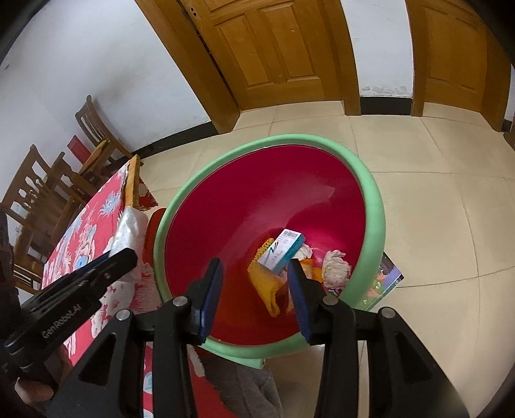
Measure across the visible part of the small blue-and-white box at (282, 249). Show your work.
Actual span: about 8.8 cm
Edge pixels: (267, 268), (297, 231)
Span in pixels = sqrt((297 - 267)^2 + (268 - 231)^2) = 48 px
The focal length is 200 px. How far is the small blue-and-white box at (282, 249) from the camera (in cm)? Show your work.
Distance from the camera = focal length * actual span / span in pixels = 200 * 8.8 / 48 = 36.7 cm
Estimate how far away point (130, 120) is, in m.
1.307
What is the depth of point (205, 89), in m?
1.040
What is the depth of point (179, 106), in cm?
118.2
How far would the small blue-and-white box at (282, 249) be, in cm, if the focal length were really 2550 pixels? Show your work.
Distance from the camera = focal length * actual span / span in pixels = 2550 * 8.8 / 48 = 467.5 cm
